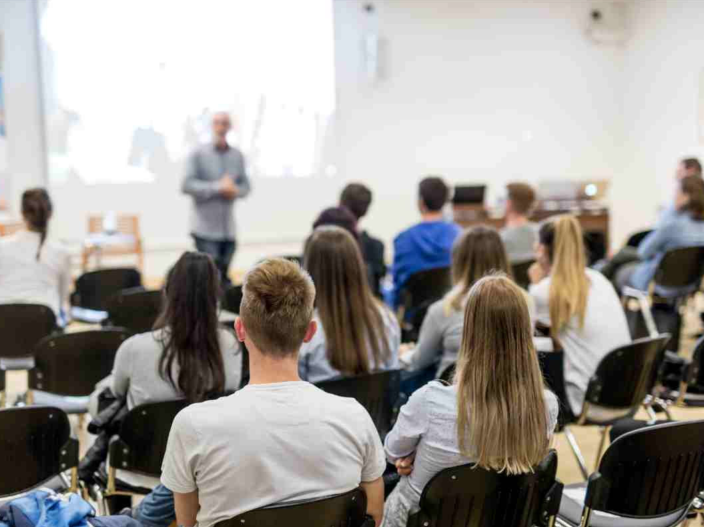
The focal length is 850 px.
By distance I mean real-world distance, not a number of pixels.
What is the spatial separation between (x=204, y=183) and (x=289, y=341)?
479 cm

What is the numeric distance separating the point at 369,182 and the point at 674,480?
7258 mm

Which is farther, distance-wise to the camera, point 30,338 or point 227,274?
point 227,274

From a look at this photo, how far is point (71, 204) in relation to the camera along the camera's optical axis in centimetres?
814

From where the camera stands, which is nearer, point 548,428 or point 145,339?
point 548,428

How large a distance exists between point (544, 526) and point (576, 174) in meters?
8.60

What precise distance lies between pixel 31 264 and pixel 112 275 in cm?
64

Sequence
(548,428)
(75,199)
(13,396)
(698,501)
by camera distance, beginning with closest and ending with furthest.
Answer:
(548,428) < (698,501) < (13,396) < (75,199)

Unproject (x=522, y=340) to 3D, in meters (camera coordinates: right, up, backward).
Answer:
(0.43, -0.19, -2.12)

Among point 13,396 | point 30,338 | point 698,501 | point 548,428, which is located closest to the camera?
point 548,428

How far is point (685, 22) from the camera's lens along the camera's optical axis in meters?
9.22

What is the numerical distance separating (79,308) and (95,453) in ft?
8.41

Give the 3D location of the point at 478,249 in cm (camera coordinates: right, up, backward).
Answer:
(51, 6, -345)

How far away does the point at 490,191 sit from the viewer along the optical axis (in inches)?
397

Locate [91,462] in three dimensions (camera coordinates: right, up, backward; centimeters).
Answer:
(-88, -67, -287)

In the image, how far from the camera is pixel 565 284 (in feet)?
11.4

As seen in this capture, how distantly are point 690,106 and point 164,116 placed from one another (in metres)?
5.64

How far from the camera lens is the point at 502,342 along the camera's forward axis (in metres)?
2.11

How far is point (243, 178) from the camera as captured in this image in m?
6.69

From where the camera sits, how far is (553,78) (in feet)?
33.4

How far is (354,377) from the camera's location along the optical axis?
2863mm

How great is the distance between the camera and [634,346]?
3.29 meters

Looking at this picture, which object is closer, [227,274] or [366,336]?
[366,336]
